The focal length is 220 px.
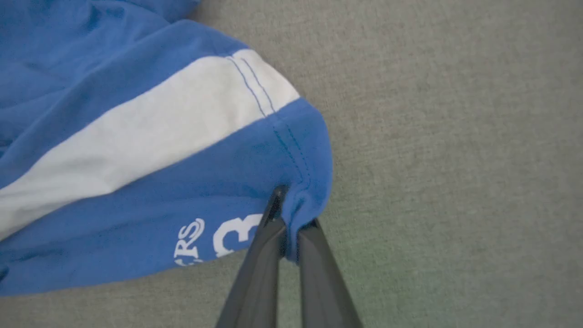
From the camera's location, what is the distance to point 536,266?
0.100 meters

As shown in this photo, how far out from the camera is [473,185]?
0.106 meters

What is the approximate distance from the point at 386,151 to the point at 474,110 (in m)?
0.049

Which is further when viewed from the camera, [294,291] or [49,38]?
[49,38]

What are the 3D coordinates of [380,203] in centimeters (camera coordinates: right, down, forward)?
(4.3, 1.1, 10.9)

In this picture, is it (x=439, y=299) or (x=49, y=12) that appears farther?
(x=49, y=12)

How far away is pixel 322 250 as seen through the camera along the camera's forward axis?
69 mm

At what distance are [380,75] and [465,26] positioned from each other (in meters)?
0.057

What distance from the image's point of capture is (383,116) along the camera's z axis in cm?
11.4

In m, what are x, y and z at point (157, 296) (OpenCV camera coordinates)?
(-0.072, 0.062, 0.118)

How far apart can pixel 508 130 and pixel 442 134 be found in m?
0.032

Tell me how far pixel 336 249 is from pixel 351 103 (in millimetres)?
75

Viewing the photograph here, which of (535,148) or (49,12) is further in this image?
(49,12)

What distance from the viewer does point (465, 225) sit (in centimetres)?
10.5

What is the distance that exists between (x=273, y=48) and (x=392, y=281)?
0.138 m

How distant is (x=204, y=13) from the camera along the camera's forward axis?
13.8 centimetres

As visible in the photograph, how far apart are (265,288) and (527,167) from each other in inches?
5.29

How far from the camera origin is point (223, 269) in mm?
117

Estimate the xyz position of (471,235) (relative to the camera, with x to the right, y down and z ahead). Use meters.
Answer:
(0.085, 0.026, 0.104)

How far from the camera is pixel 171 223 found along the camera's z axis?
0.111 meters

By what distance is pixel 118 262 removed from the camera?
11.4cm
